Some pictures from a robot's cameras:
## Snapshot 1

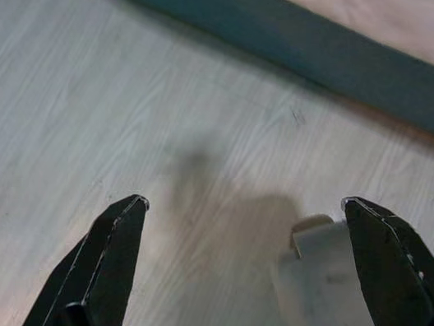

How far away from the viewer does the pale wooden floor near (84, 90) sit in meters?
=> 0.497 m.
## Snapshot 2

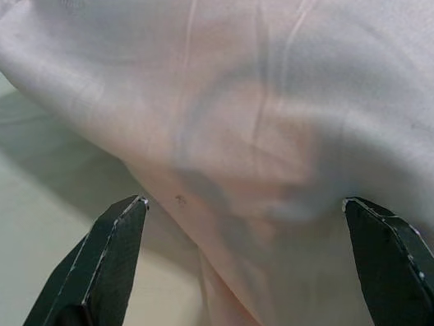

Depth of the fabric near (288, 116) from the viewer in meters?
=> 0.107 m.
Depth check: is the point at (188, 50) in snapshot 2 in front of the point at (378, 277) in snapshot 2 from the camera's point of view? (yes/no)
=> No.
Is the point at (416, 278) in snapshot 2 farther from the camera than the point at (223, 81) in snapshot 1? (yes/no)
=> No.
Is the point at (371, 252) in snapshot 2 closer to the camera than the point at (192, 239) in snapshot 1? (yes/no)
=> Yes.
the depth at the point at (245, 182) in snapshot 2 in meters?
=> 0.120 m.
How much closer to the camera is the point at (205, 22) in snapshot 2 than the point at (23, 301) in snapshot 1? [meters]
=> 0.321 m.
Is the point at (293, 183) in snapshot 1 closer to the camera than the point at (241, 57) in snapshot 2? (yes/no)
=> No.
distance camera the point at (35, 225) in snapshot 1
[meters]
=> 0.467 m.
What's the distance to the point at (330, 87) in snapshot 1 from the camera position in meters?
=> 0.448 m.
